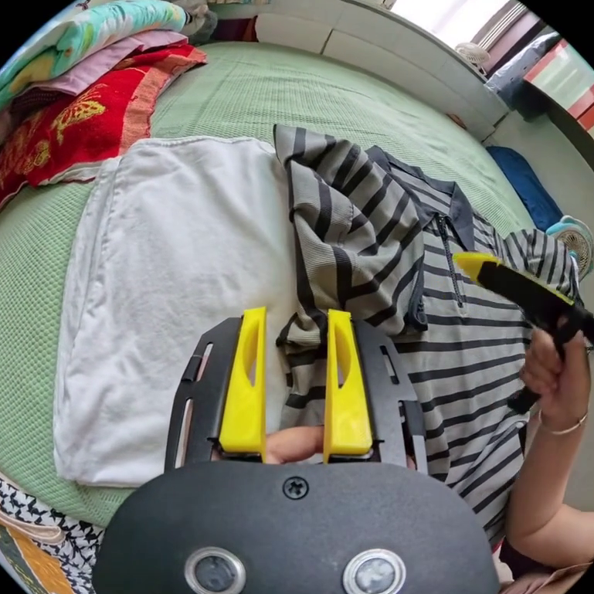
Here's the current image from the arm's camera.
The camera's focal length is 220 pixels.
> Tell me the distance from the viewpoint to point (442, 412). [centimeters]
21.1
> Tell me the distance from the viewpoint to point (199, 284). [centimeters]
18.1
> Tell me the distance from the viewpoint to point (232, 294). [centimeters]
18.5
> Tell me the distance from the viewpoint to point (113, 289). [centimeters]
15.8
